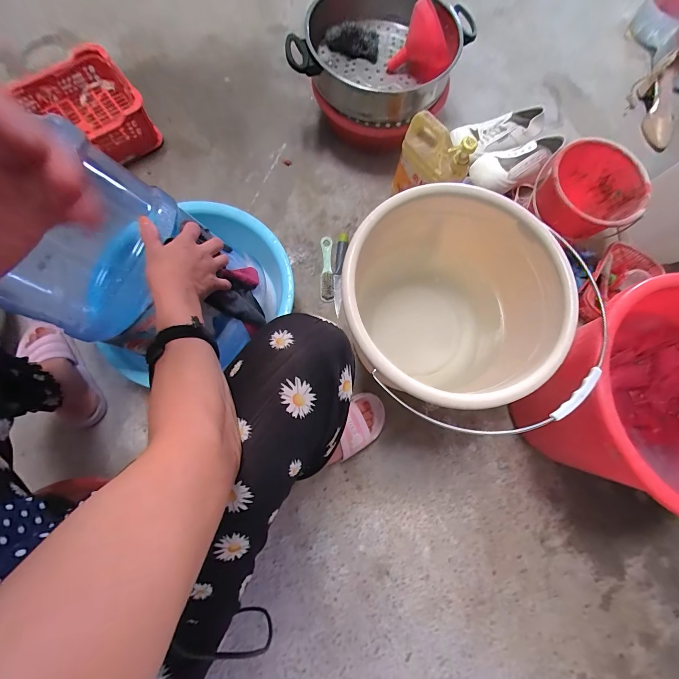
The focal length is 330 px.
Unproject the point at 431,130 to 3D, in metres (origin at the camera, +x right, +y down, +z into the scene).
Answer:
(0.179, -0.408, 0.641)

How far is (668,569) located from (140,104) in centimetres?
152.2

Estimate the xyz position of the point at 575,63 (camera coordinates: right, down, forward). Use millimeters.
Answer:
(690, -807, 961)

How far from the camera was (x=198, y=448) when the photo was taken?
0.703ft

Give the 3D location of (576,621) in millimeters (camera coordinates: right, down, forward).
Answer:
(457, 543, 633)

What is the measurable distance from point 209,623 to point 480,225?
0.66 meters

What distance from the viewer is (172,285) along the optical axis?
379 millimetres

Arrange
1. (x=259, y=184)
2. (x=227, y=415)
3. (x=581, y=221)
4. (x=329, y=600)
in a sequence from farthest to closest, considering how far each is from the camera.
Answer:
(x=259, y=184), (x=581, y=221), (x=329, y=600), (x=227, y=415)

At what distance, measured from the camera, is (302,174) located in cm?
82.6

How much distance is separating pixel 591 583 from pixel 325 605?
52.7 centimetres

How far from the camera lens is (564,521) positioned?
675mm

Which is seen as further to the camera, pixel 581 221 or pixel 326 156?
pixel 326 156

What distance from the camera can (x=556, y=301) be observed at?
0.49m

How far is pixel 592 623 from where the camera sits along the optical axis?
63.4 centimetres

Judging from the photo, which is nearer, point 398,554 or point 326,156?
point 398,554

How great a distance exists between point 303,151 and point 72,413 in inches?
31.21

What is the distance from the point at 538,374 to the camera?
1.453 feet

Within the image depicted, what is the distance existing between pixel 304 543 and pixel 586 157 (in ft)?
3.38

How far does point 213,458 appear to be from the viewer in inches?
8.54

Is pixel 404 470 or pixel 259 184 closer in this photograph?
pixel 404 470

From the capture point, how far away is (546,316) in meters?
0.50

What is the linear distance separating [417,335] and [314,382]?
47.9cm

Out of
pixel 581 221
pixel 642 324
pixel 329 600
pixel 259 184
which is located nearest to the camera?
pixel 642 324
